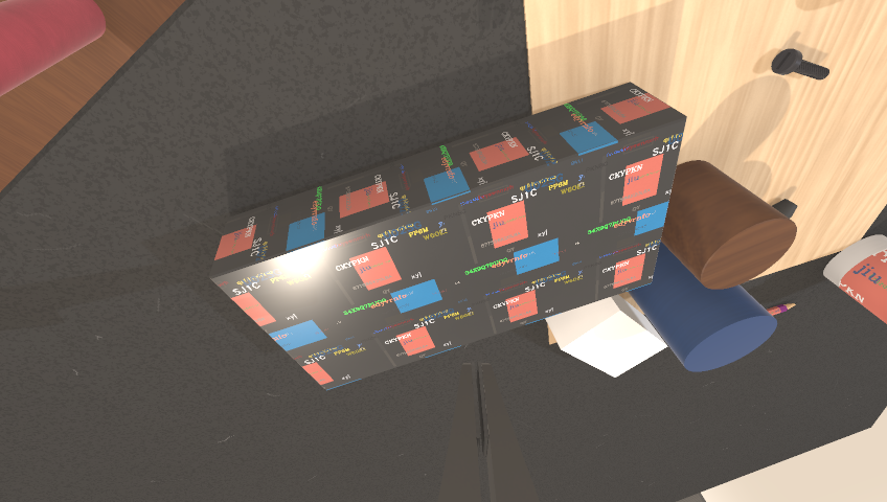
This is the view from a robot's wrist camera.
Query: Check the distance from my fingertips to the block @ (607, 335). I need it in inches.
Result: 7.3
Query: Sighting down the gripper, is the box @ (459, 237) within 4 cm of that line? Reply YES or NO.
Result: YES.
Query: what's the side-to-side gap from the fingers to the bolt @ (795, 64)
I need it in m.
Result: right by 0.158
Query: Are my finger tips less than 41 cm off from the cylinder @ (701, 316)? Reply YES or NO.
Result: YES.
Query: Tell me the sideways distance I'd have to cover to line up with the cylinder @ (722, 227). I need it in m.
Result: right by 0.129
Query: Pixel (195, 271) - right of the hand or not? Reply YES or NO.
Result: NO.
